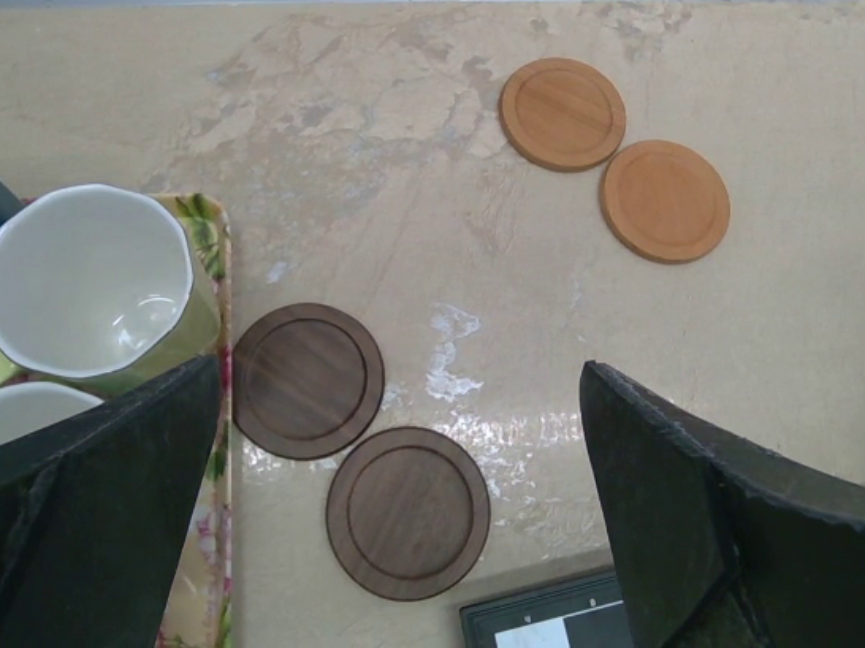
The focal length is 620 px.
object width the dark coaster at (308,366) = 84 millimetres.
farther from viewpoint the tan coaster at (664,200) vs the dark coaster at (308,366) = The tan coaster.
